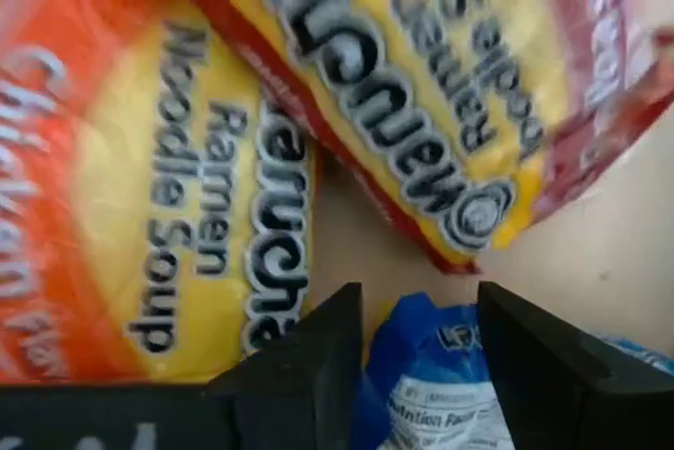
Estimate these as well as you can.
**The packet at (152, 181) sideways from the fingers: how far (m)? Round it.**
0.06 meters to the left, more or less.

